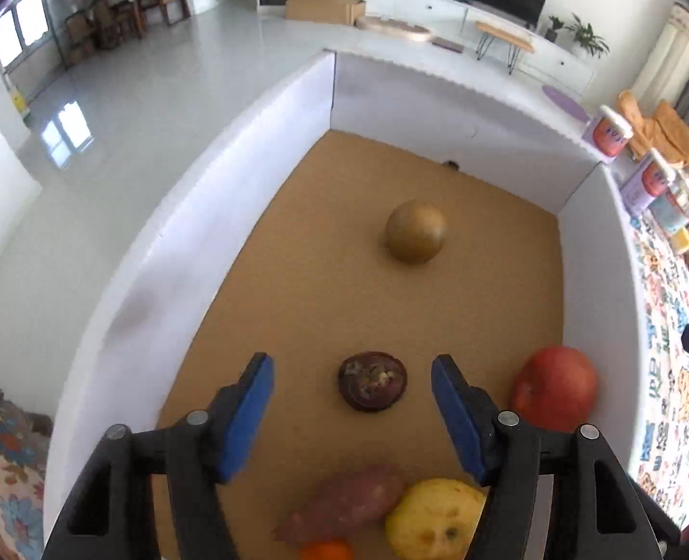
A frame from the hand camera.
The Euclidean distance from the dark purple mangosteen seen at 372,381 to the white-walled box seen at 200,233 measures 12.8 cm.
Out of the white-walled box seen at 200,233 and the yellow fruit seen at 434,522, closest to the camera is the yellow fruit.
Between the sweet potato seen at 345,503 and the dark purple mangosteen seen at 372,381, the nearer to the camera turns out to be the sweet potato.
